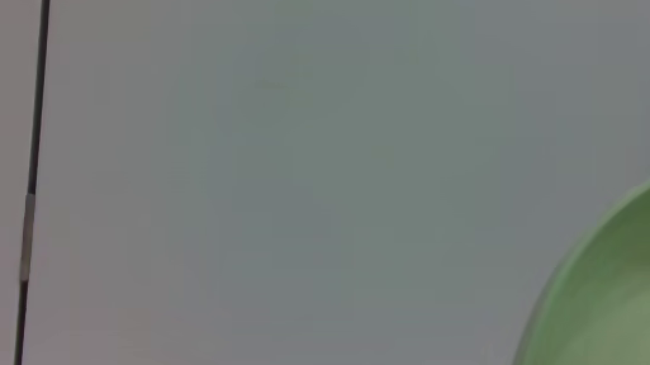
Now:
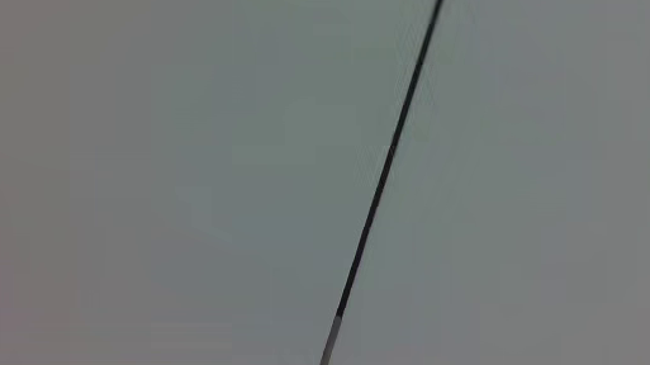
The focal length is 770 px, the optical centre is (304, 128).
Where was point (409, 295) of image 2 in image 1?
[103, 156]
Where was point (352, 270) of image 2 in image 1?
[34, 146]
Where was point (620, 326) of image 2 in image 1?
[319, 131]
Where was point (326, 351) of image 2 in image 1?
[25, 238]
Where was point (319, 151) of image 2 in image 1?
out of view
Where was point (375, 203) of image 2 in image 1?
[41, 68]
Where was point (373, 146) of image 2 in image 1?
[21, 5]
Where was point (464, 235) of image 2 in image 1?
[147, 79]
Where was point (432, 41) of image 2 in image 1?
out of view
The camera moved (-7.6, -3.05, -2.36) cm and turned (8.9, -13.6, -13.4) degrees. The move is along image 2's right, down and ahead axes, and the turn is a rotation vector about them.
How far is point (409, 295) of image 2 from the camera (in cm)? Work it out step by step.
Match in image 1: (103, 156)
Lens distortion: small
Corrected for the turn = (103, 156) rotated by (-8.9, 13.6, 13.4) degrees = (273, 248)
Parallax in x = 273 − 409 = -136 px
Pixels from centre = 273 − 304 = -31 px
Depth = (focal length × move right − pixels from centre × move ahead) ÷ parallax = (770 × (-7.6) − (-31) × (-2.36)) ÷ (-136) = (-5852 − 73.16) ÷ (-136) = -5925.16 ÷ (-136) = 43.6 cm
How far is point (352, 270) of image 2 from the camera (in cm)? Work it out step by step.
Match in image 1: (34, 146)
Lens distortion: small
Corrected for the turn = (34, 146) rotated by (-8.9, 13.6, 13.4) degrees = (213, 222)
Parallax in x = 213 − 352 = -139 px
Pixels from centre = 213 − 304 = -91 px
Depth = (focal length × move right − pixels from centre × move ahead) ÷ parallax = (770 × (-7.6) − (-91) × (-2.36)) ÷ (-139) = (-5852 − 214.76) ÷ (-139) = -6066.76 ÷ (-139) = 43.6 cm
